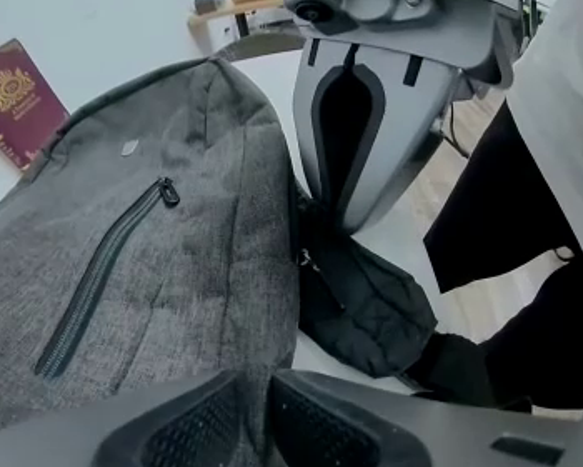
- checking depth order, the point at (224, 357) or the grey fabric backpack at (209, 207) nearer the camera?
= point at (224, 357)
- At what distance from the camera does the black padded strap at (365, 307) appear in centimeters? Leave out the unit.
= 13.6
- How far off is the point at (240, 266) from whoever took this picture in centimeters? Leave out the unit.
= 12.9
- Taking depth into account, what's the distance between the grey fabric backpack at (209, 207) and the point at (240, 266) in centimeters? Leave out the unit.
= 5.0
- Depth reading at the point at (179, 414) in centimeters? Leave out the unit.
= 5.9
